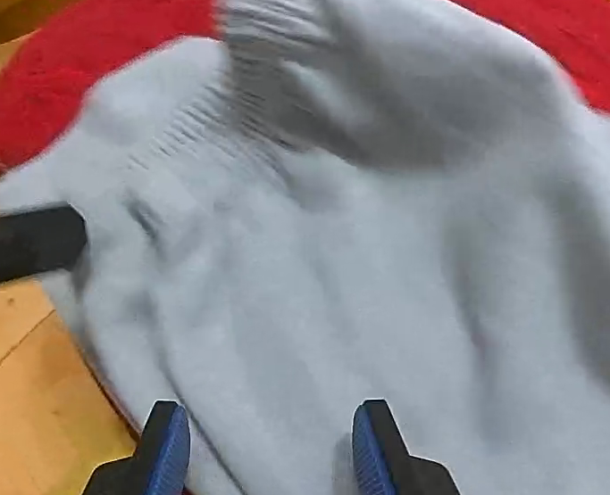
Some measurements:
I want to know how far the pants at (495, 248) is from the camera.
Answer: Maybe 5.5 in.
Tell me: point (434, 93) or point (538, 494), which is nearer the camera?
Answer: Point (538, 494) is nearer.
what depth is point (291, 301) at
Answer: It's about 6.1 in away.
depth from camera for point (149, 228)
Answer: Somewhere near 7.2 in.
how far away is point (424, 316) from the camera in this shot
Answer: Somewhere near 5.6 in.
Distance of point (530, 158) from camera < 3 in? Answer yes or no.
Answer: no
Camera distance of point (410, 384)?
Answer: Depth: 5.3 in.
